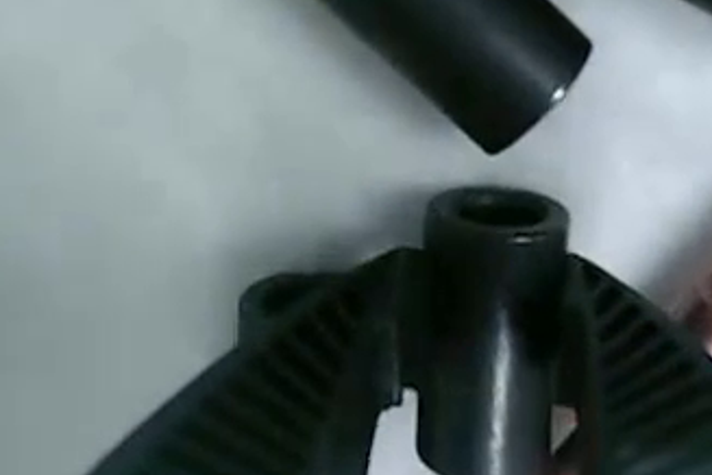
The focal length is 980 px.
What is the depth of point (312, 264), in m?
0.123
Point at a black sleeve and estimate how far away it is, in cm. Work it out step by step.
Pixel: (495, 245)
Edge pixels: (421, 335), (558, 342)
Apparent size = √((558 − 421)² + (342 − 335)²) = 137 px
Physical size ≈ 1.6 cm
Depth = focal length × physical size / apparent size = 980 × 1.6 / 137 = 11.4 cm
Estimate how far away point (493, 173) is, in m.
0.118
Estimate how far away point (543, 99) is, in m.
0.098
